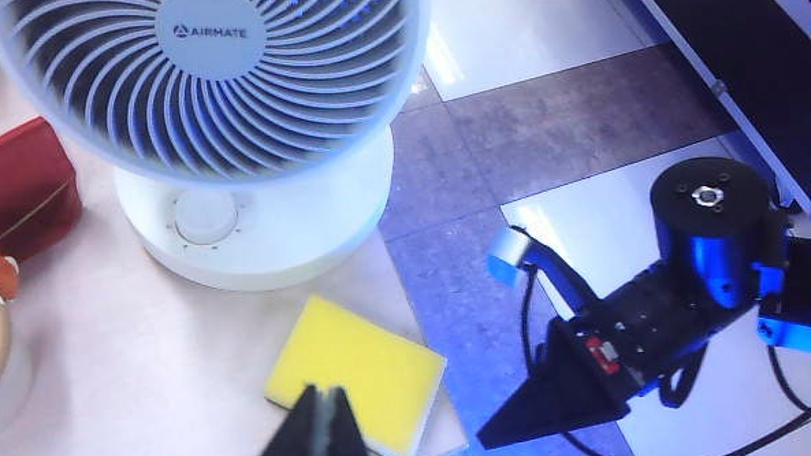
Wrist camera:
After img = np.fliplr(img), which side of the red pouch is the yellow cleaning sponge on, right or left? Left
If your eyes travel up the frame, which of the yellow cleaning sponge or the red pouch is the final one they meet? The red pouch
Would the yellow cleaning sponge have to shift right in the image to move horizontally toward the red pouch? No
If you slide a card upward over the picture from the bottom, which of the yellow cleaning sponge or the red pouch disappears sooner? The yellow cleaning sponge
